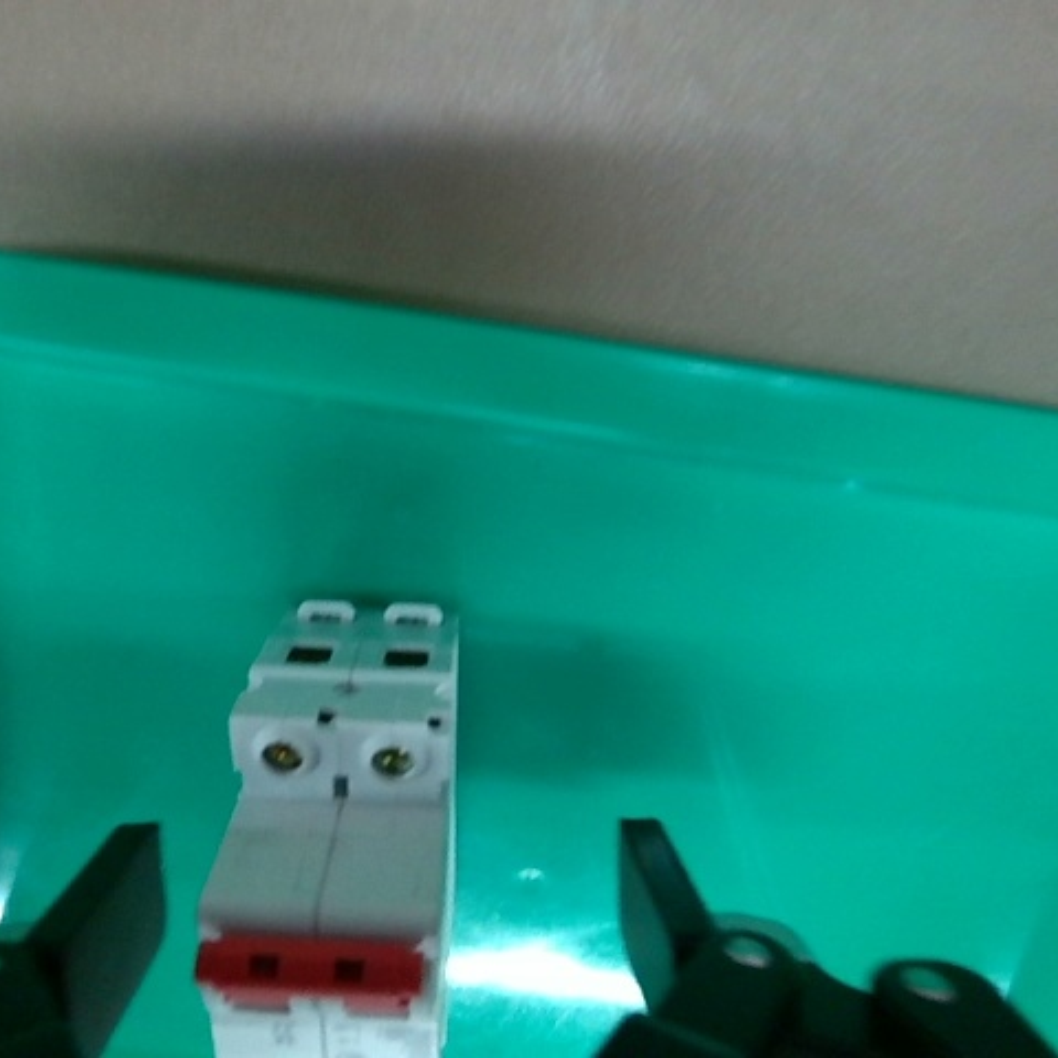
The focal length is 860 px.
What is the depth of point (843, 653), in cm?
17.3
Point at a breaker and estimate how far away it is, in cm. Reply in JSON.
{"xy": [331, 887], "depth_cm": 12.6}
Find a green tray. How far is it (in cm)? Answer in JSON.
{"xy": [805, 618], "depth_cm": 17.0}
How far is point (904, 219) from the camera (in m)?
0.14
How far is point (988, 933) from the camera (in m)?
0.20
